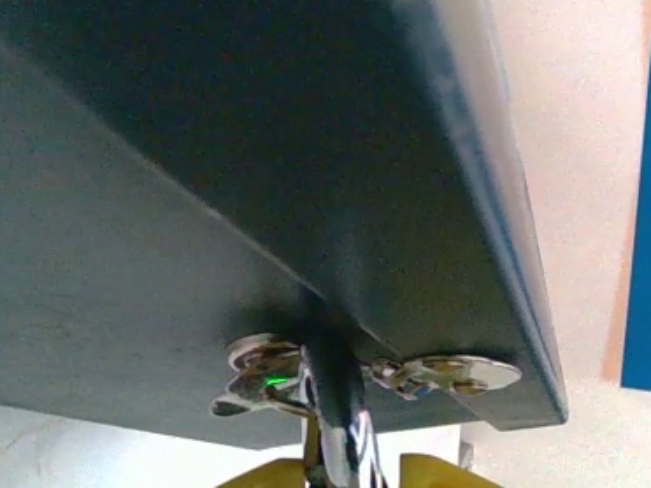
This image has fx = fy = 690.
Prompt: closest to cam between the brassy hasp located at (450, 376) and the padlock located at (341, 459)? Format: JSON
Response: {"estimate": "padlock"}

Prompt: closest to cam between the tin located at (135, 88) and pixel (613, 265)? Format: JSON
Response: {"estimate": "tin located at (135, 88)"}

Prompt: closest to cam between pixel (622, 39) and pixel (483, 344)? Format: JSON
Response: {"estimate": "pixel (483, 344)"}

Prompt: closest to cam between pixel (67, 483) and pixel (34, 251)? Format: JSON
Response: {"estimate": "pixel (34, 251)"}

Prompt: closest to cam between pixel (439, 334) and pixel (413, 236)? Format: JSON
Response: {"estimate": "pixel (413, 236)"}

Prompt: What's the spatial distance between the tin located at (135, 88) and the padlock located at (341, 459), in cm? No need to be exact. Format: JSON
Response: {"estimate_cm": 5}

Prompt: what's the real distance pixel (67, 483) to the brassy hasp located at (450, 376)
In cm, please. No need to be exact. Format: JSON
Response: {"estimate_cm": 10}

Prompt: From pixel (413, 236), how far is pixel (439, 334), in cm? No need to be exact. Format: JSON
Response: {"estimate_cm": 3}

